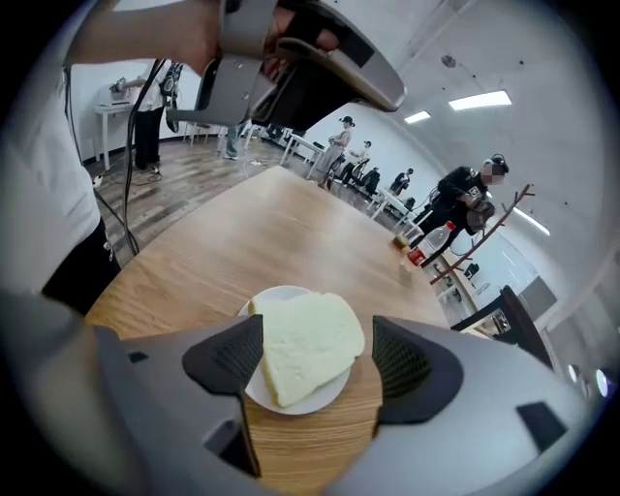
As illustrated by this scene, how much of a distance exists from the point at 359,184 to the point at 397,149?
189.5cm

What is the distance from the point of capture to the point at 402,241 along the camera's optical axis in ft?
1.918

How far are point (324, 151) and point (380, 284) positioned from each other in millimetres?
3298

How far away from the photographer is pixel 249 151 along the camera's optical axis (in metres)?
3.054

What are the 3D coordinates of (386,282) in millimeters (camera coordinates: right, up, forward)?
(205, -98, 379)

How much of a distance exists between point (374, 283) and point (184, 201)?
1830 millimetres

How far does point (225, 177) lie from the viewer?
186.7 centimetres

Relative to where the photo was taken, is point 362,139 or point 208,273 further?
point 362,139

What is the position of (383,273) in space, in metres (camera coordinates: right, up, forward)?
(0.206, -0.077, 0.401)

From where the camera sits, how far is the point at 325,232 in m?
0.395

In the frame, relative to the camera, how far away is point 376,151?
443.0cm

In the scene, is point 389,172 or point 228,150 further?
point 389,172

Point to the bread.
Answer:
[308, 344]

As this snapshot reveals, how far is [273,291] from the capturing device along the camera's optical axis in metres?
0.198

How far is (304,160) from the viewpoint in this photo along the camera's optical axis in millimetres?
4668

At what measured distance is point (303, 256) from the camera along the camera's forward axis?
0.294 meters

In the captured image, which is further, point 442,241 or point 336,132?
point 336,132

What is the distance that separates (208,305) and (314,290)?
0.163 metres
